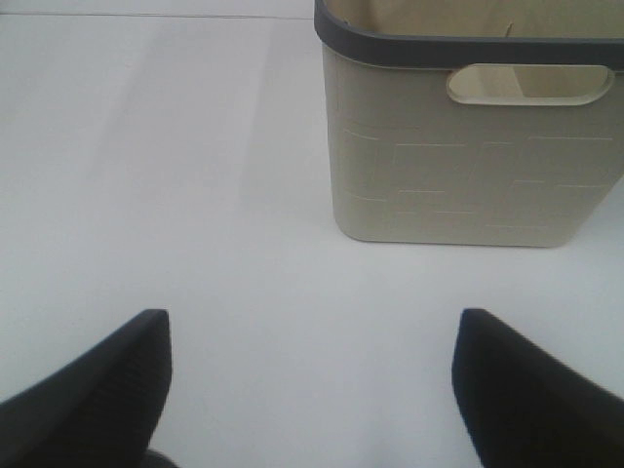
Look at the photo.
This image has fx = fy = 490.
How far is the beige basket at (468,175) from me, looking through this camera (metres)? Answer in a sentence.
From where the picture was taken, the beige basket at (468,175) is about 0.353 metres away.
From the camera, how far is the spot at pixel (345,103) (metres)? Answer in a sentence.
The camera is separated from the spot at pixel (345,103) by 0.316 metres.
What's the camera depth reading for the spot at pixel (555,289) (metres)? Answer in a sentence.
The distance between the lens and the spot at pixel (555,289) is 0.409 metres.
